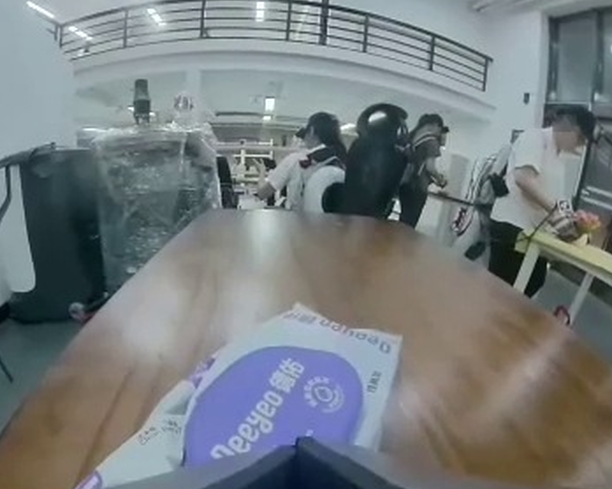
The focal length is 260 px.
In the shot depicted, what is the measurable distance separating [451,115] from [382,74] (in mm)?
1813

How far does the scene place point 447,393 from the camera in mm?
159

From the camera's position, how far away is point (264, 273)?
13.24 inches

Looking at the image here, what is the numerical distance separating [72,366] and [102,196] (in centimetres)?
118.0

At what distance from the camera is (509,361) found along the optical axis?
19.9 centimetres

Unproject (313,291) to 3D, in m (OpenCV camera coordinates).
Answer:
(0.009, 0.052, 0.300)

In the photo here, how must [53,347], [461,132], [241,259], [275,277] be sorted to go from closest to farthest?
[275,277] < [241,259] < [53,347] < [461,132]

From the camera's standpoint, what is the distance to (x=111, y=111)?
16.435 feet

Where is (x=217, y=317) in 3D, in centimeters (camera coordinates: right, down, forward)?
(-8.1, 6.4, 22.8)

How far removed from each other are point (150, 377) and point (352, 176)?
1.060m

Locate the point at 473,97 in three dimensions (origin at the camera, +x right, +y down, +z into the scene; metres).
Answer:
(3.160, -2.966, 4.625)

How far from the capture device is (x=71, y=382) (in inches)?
5.07

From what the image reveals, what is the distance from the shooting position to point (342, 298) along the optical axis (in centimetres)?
29.0

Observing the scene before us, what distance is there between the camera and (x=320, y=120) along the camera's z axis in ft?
4.674

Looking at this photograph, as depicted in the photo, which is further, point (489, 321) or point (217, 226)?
point (217, 226)

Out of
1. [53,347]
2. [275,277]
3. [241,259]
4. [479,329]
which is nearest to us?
[479,329]

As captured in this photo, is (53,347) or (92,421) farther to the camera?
(53,347)

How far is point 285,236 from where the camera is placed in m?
0.523

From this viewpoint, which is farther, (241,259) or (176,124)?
(176,124)

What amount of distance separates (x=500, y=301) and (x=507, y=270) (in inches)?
54.69

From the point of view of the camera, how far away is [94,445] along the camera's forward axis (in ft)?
0.298

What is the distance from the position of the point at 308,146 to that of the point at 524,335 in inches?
55.68

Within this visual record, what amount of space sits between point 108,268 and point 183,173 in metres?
0.603
